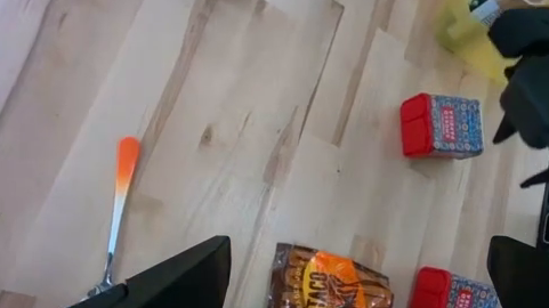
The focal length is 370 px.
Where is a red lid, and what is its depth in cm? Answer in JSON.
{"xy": [432, 290], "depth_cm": 38.8}
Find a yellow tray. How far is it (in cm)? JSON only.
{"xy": [461, 38], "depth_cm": 44.0}
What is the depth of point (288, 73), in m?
0.375
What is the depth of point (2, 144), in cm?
27.2
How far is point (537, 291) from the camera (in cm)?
8.6
